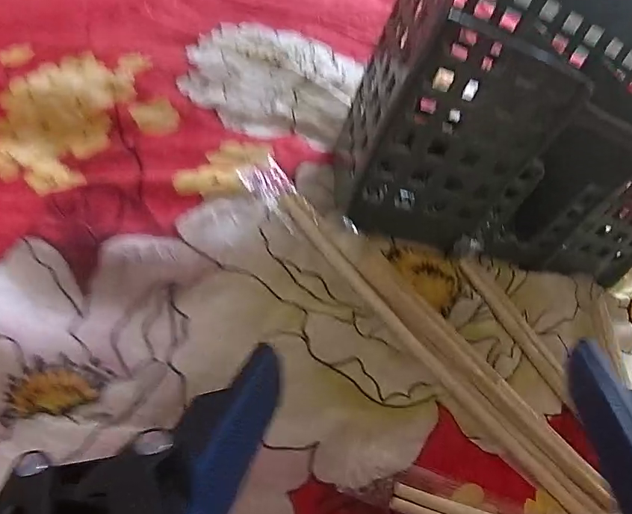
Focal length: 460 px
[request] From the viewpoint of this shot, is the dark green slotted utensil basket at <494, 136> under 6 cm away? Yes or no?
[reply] No
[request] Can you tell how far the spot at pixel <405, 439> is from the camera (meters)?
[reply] About 0.144 m
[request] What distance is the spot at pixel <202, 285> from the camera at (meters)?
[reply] About 0.156 m
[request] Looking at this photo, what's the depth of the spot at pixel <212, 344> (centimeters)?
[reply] About 14.5 cm
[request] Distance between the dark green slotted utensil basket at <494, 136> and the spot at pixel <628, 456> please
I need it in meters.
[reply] About 0.120 m
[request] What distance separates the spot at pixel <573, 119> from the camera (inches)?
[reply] About 5.5 in
